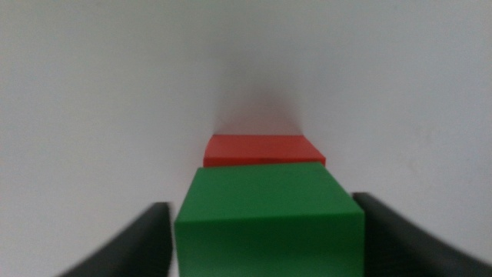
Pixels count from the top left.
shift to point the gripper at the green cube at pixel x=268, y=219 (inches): right: 0.1, up: 0.6
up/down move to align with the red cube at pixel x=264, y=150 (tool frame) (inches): up: 0.4
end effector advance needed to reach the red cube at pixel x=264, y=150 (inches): 1.8
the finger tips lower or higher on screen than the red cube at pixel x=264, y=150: lower
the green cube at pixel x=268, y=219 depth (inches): 3.9
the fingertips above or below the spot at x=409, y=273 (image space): above
